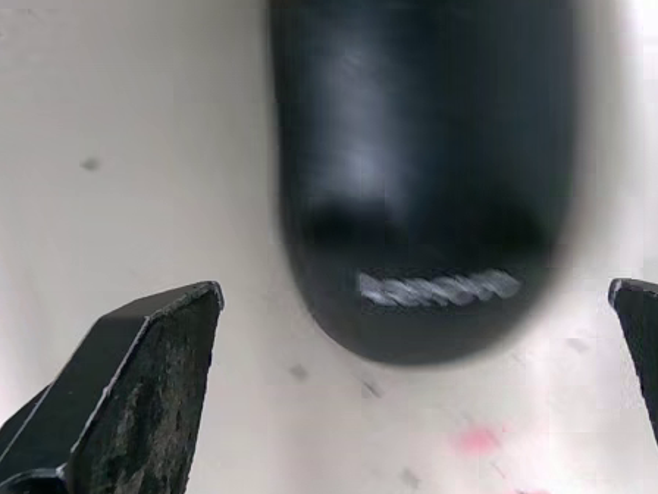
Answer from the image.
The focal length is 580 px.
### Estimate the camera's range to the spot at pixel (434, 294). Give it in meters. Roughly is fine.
0.10 meters

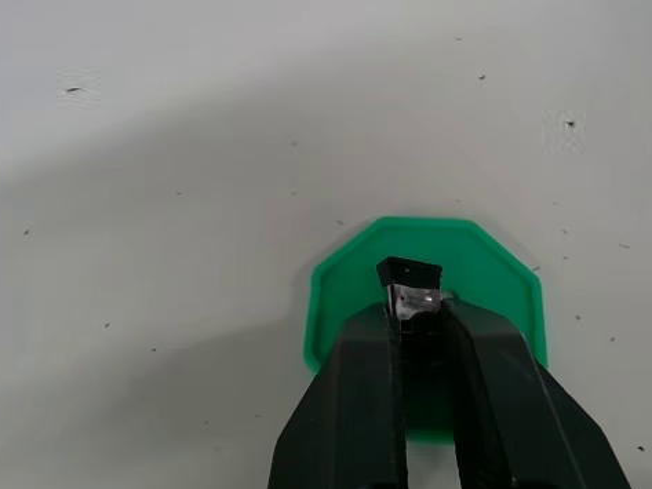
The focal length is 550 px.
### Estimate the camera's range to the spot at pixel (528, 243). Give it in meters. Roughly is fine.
0.12 meters

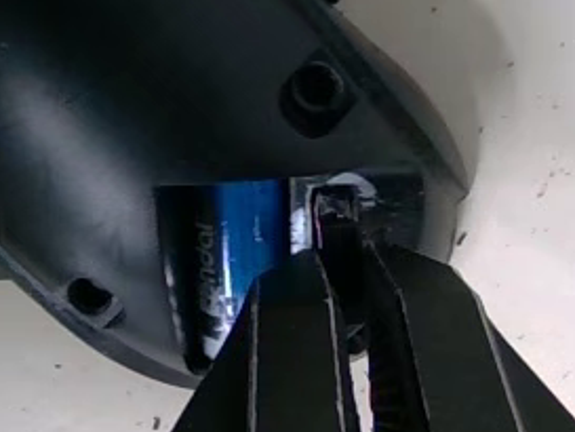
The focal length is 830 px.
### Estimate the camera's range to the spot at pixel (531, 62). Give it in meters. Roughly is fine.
0.12 meters

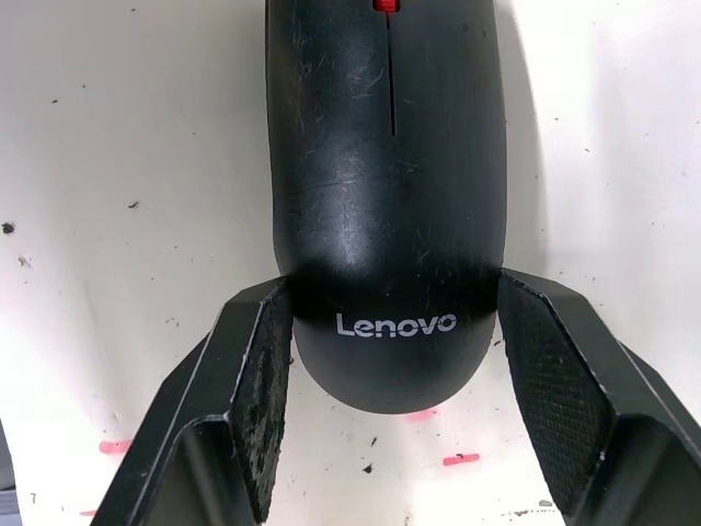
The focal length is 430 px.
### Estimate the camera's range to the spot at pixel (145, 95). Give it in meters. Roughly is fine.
0.12 meters

